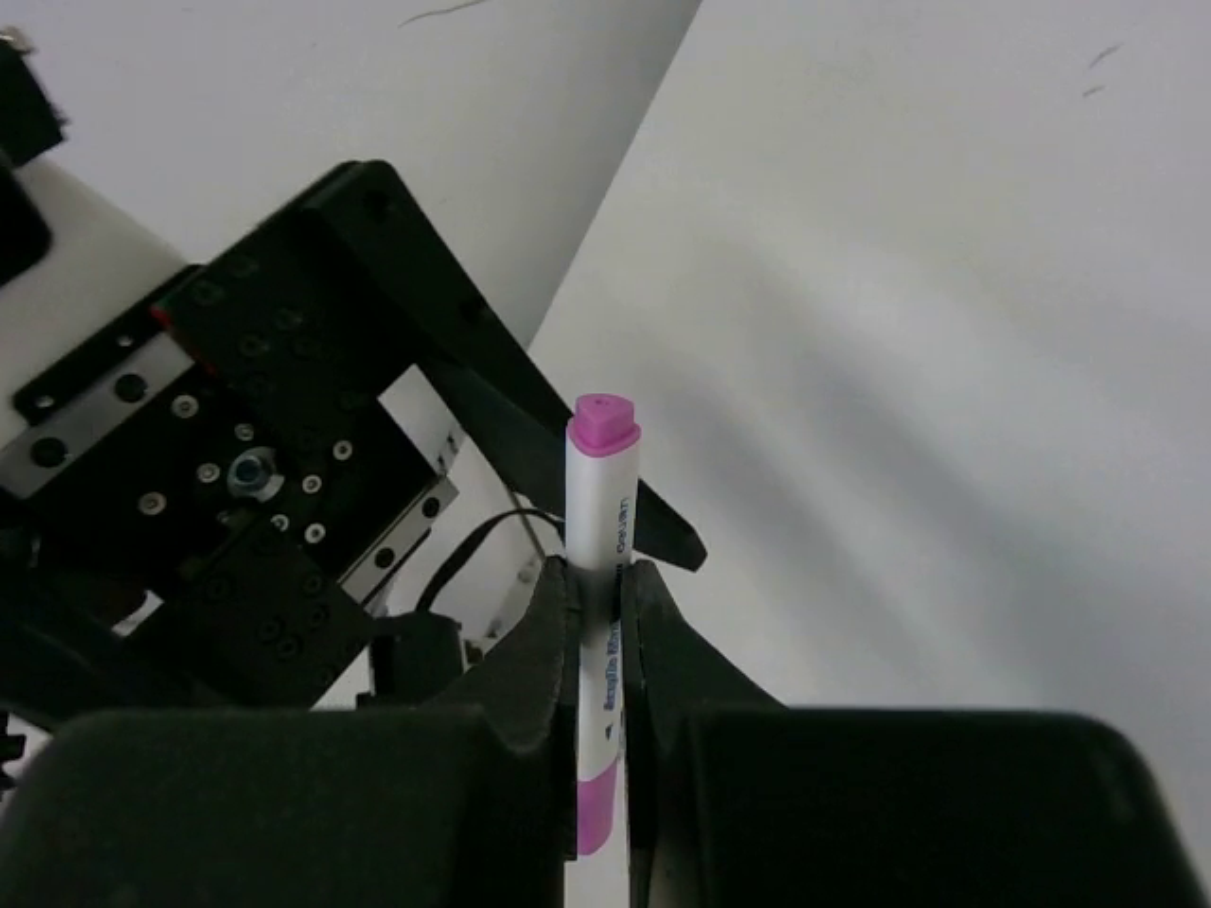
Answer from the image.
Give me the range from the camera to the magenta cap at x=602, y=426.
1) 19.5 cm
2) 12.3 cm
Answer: 2
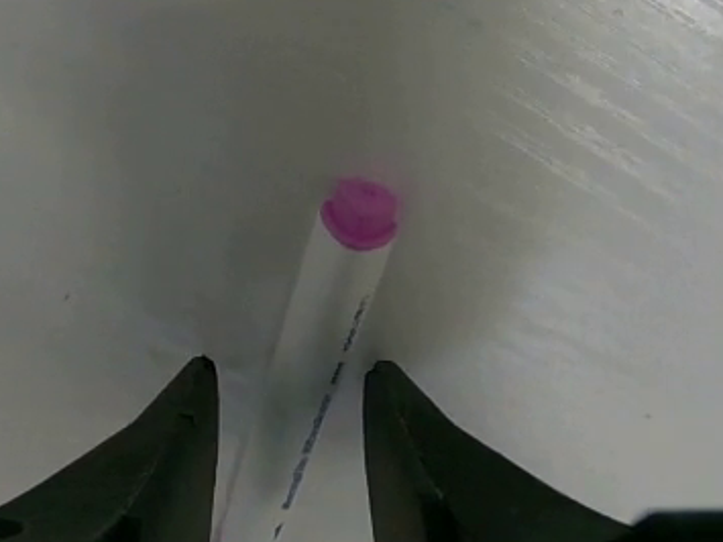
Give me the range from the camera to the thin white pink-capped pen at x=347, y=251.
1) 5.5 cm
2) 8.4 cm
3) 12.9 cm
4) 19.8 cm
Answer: 3
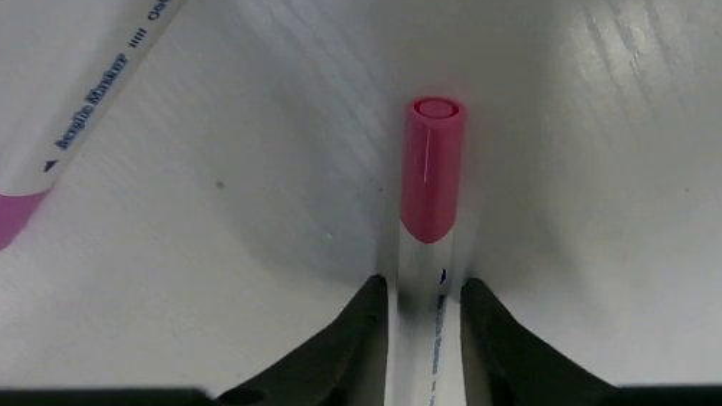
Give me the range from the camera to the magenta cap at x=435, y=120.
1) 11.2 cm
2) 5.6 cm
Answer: 1
